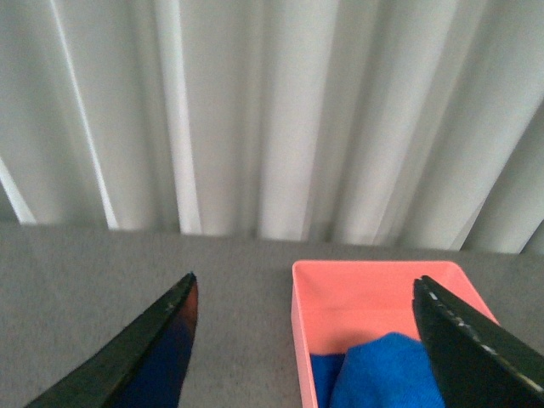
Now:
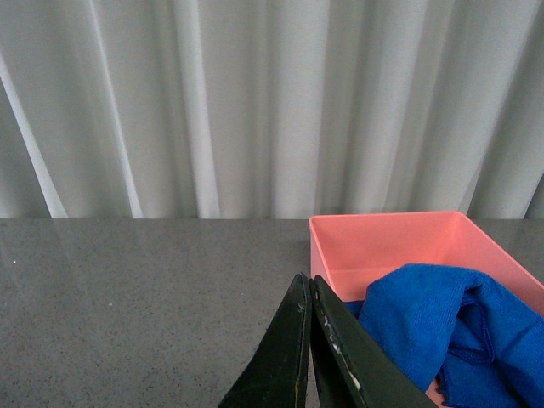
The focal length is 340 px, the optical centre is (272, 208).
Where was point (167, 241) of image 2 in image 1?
[141, 261]
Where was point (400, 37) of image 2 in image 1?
[413, 63]
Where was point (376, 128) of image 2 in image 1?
[375, 156]
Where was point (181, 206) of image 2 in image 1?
[161, 215]
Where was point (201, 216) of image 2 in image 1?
[182, 230]
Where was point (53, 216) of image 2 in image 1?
[20, 221]
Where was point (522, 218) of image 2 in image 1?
[519, 252]
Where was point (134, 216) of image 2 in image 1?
[110, 227]
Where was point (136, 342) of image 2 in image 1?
hidden
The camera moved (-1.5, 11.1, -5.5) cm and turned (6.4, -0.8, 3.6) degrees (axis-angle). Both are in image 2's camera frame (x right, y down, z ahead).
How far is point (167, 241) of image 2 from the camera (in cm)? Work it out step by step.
Match in image 1: (141, 261)
Lens distortion: small
With the camera's turn undone = (141, 261) rotated by (-6.4, 0.8, -3.6) degrees = (148, 309)
Shift in y = 309 - 241 = 68 px
Pixels from centre = 309 - 208 = 101 px
Depth = (focal length * move down - pixels from centre * move ahead) / shift = (340 * 11.1 - 101 * (-5.5)) / 68 = (3774 - (-555.5)) / 68 = 4329.5 / 68 = 63.7 cm
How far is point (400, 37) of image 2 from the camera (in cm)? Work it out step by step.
Match in image 1: (413, 63)
Lens distortion: small
With the camera's turn undone = (413, 63) rotated by (-6.4, 0.8, -3.6) degrees = (405, 97)
Shift in y = 97 - 37 = 60 px
Pixels from centre = 97 - 208 = -111 px
Depth = (focal length * move down - pixels from centre * move ahead) / shift = (340 * 11.1 - (-111) * (-5.5)) / 60 = (3774 - 610.5) / 60 = 3163.5 / 60 = 52.7 cm
